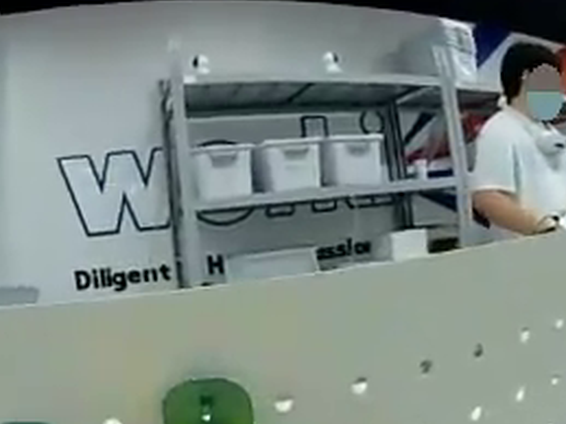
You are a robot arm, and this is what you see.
The estimated distance from the shelving rack at (x=307, y=180) to the point at (x=374, y=71) is 1.28 m.
Looking through the camera, the point at (x=374, y=71) is about 3.02 m away.
The point at (x=250, y=175) is more remote from the camera than the point at (x=457, y=283) by 1.96 m.
The camera is separated from the shelving rack at (x=307, y=180) by 2.17 m.
